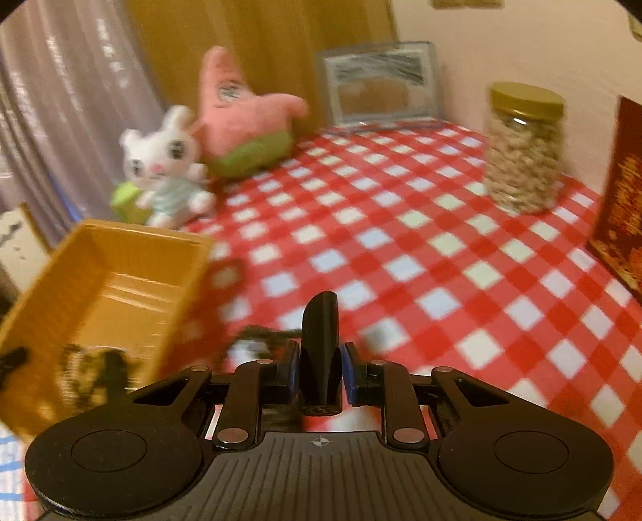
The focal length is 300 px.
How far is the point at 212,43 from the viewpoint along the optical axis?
15.74 inches

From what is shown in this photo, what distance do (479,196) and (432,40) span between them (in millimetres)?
372

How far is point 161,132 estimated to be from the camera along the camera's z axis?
370mm

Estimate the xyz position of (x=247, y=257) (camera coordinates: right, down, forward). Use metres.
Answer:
(-0.086, -0.023, 0.342)

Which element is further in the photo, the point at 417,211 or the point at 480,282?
the point at 417,211

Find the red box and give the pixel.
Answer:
(622,192)

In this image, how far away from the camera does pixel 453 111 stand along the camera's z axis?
48.6cm

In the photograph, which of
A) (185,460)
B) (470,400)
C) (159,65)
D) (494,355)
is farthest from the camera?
(159,65)

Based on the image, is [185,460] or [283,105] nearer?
[185,460]

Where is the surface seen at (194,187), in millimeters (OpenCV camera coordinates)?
(-194, -137, 417)

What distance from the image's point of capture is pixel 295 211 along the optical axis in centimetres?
38.5

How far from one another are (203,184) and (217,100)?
148mm

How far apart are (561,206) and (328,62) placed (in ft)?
1.505

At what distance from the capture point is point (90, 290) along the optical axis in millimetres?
306

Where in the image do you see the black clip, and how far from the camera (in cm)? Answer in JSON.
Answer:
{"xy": [320, 344], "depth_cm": 12.9}

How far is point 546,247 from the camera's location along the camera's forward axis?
24.1 centimetres

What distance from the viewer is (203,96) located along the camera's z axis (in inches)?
16.74

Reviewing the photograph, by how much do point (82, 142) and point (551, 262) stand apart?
1.636m

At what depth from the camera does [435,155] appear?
1.354 feet
